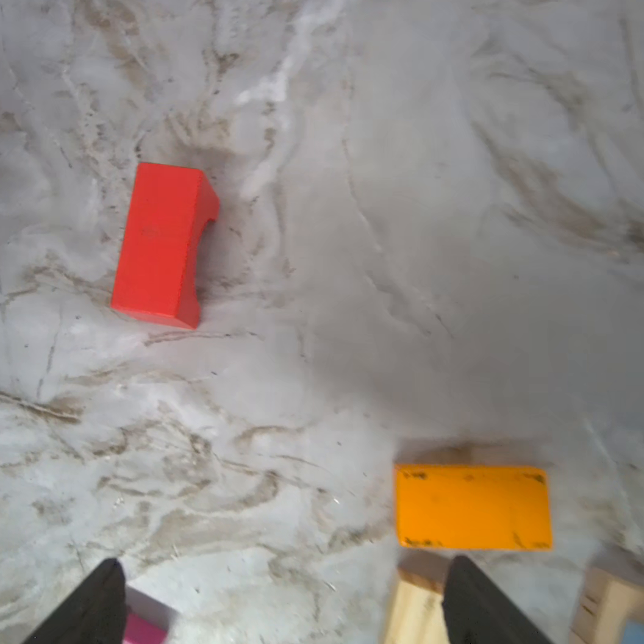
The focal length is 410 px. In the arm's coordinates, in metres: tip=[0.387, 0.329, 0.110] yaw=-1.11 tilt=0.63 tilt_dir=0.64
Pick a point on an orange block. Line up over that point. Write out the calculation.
Orange block: at (472, 507)
Spot straight below the gripper: (307, 499)
Offset right in the image: about 0.066 m
Offset up in the image: about 0.000 m
Image right, in the arm's axes = (cos(yaw), sin(yaw)) = (cos(-1.11), sin(-1.11)) = (0.445, -0.896)
Image up, in the arm's axes = (-sin(yaw), cos(yaw)) = (0.896, 0.445)
Move = offset right * image right + offset up * image up = 0.066 * (0.445, -0.896) + 0.000 * (0.896, 0.445) = (0.029, -0.059) m
Target = tip + move = (0.387, 0.329) + (0.029, -0.059) = (0.416, 0.270) m
Distance to move = sqrt(0.029^2 + (-0.059)^2) = 0.066 m
Already lined up (within 0.02 m)? 0.066 >= 0.02, so no
